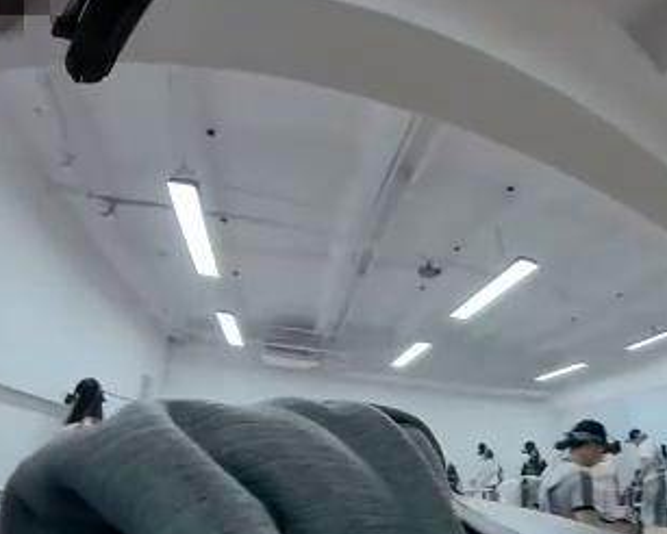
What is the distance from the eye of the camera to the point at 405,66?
73.8cm

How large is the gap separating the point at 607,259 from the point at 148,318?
6.471 m

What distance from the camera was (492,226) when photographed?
3.221 meters

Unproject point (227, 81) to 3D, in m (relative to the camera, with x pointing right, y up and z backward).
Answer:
(-0.744, 1.269, -2.193)

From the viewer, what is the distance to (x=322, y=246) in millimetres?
3680

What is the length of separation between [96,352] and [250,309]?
7.376ft

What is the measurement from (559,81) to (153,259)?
441.5 cm

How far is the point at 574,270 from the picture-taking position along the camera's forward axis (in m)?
3.537

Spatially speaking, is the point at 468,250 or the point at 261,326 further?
the point at 261,326

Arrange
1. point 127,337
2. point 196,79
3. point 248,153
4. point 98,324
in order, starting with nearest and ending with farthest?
1. point 196,79
2. point 248,153
3. point 98,324
4. point 127,337

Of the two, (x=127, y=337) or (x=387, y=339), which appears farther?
(x=387, y=339)

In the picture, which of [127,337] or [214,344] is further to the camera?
[214,344]

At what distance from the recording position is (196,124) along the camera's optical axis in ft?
8.216

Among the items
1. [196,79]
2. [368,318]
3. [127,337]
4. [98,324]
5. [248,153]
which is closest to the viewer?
[196,79]

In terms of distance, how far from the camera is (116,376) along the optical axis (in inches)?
155.55

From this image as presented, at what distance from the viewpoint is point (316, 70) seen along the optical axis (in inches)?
31.08

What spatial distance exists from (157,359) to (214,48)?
5592mm

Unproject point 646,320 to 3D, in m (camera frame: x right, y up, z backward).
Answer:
(5.250, -0.674, -4.009)

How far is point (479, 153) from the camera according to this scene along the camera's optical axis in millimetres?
2530

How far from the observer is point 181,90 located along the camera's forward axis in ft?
7.379

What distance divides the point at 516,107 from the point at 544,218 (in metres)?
2.771

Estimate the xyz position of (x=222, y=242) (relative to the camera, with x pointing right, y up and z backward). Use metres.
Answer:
(-1.232, 0.294, -3.733)

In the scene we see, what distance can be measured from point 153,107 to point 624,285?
18.676ft
